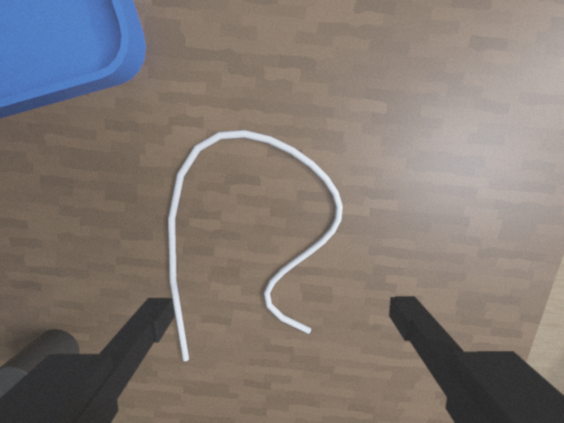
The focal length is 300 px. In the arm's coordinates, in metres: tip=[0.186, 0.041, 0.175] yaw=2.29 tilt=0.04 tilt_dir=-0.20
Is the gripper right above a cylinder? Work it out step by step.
Cylinder: at (34, 356)
Going straight down, the gripper lands at: (285, 231)
Error right in the picture ≈ -0.225 m
Error up in the picture ≈ -0.105 m
Picture right, in the arm's axes = (cos(yaw), sin(yaw)) = (cos(2.29), sin(2.29)) = (-0.659, 0.752)
Picture up, in the arm's axes = (-sin(yaw), cos(yaw)) = (-0.752, -0.659)
Move = error right · picture right + error up · picture up = -0.225 · (-0.659, 0.752) + (-0.105) · (-0.752, -0.659) = (0.227, -0.100) m
Goal = tip + move = (0.186, 0.041) + (0.227, -0.100) = (0.413, -0.059) m
Length of the move = √(0.227² + (-0.100)²) = 0.248 m
Lined up (within 0.02 m)? 0.248 ≥ 0.02, so no
